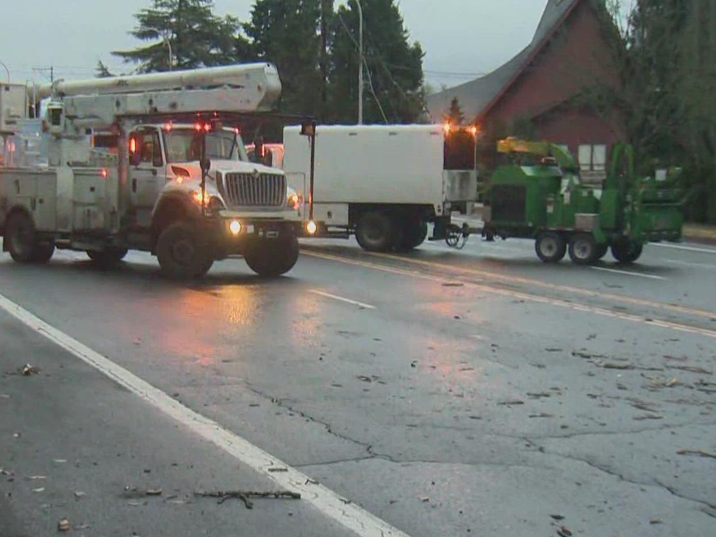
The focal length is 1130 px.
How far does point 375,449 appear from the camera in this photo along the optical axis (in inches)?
314

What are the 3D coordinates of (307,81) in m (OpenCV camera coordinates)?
(-2.53, -9.35, 56.37)

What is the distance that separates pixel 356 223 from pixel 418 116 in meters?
35.0

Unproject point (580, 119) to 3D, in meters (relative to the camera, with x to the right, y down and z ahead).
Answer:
(9.73, -6.51, 50.09)

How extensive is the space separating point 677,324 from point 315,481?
9085 mm

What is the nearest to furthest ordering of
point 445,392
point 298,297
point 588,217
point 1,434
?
point 1,434
point 445,392
point 298,297
point 588,217

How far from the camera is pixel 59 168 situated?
71.0 ft

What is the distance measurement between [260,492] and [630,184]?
62.2ft

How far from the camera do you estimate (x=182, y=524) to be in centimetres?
616

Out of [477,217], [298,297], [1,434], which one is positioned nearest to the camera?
[1,434]

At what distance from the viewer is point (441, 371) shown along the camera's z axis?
11208 mm

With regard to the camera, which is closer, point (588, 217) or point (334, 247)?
point (588, 217)

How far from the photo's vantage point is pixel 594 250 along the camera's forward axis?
79.4 ft

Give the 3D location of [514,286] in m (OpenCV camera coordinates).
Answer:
(2.64, 0.31, 19.32)

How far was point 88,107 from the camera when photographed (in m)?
22.7

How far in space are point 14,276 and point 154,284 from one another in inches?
106

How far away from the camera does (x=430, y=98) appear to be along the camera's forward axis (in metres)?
78.5

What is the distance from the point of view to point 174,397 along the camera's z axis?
31.4 ft

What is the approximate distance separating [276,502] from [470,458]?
1.73 m

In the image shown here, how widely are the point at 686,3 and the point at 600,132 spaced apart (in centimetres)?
935

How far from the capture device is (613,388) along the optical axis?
1057cm

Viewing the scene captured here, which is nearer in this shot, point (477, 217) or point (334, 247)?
point (334, 247)

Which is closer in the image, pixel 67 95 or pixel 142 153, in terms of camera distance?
pixel 142 153
